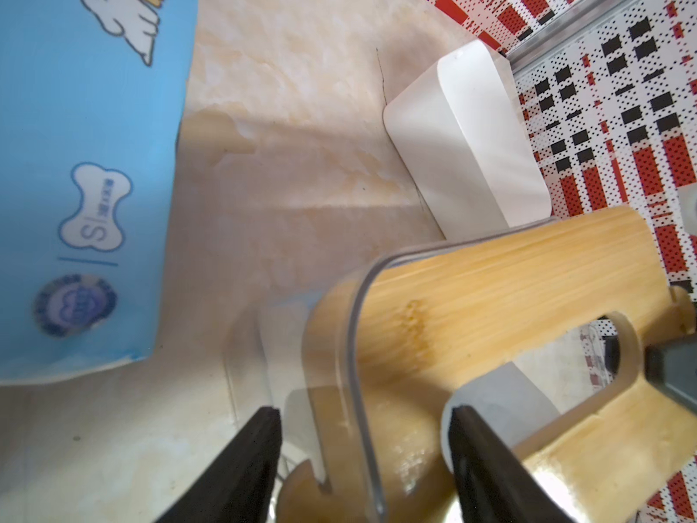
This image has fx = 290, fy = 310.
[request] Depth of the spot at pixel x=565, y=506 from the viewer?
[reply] I'd estimate 9.7 centimeters.
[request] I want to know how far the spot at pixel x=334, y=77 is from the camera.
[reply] The camera is 23.0 centimeters from the spot at pixel x=334, y=77.
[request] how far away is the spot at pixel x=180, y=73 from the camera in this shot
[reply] Estimated at 10.5 centimeters.
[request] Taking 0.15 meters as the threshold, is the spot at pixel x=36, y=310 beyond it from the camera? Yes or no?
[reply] No.
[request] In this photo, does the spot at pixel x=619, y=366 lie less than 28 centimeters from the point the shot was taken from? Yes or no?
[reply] Yes.
